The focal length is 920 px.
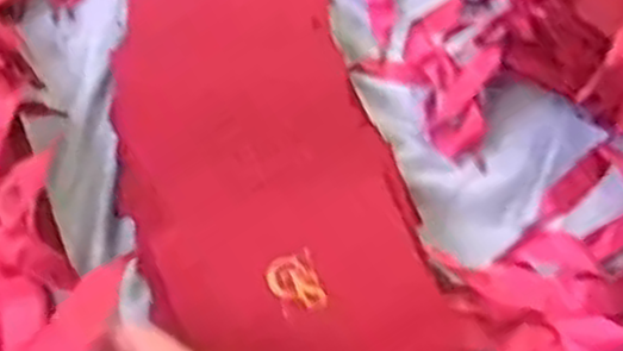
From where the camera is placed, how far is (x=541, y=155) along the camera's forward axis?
2.124 ft

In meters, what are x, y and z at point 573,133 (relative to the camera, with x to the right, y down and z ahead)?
(0.173, -0.028, 0.658)

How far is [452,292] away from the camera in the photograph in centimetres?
56.6

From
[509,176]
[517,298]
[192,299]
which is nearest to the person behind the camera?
[192,299]

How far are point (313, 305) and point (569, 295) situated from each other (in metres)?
0.16

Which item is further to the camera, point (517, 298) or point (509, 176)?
point (509, 176)

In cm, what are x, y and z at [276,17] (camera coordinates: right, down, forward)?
(-2.4, -10.9, 63.6)

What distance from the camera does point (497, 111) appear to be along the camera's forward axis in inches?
25.59

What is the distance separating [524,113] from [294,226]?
0.704 feet

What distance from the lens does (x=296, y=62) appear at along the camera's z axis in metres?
0.59

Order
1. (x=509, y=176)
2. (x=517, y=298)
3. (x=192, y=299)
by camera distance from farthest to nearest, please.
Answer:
(x=509, y=176)
(x=517, y=298)
(x=192, y=299)

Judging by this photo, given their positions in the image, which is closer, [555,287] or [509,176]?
[555,287]

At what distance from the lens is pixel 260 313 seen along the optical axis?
1.675 feet

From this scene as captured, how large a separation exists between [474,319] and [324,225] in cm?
11.1

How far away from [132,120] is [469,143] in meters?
0.23

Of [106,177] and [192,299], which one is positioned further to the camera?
[106,177]

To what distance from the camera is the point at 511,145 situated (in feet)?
2.11

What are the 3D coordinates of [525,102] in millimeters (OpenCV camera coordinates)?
(142, -49, 655)

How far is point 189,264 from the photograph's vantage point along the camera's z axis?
50.9 cm

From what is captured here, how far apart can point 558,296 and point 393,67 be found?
20.0cm

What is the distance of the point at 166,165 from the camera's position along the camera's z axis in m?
0.54

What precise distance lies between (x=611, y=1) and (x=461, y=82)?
108 mm

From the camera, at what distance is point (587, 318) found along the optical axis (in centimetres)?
56.8
